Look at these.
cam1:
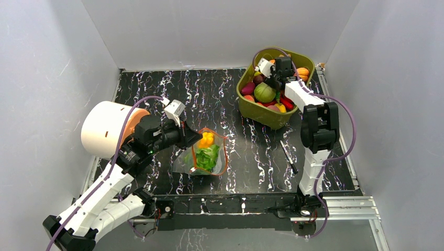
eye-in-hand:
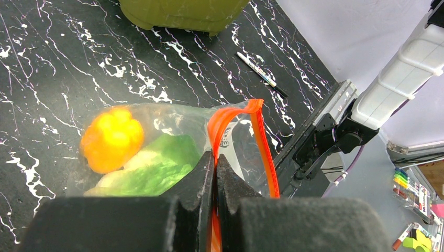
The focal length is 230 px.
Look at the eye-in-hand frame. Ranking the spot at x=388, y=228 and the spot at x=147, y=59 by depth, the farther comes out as the spot at x=388, y=228.
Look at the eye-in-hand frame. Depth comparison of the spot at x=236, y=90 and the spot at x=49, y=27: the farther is the spot at x=236, y=90.
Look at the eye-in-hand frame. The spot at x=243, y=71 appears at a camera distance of 52.1 centimetres.
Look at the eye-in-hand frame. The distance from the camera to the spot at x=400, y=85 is 35.1 centimetres.
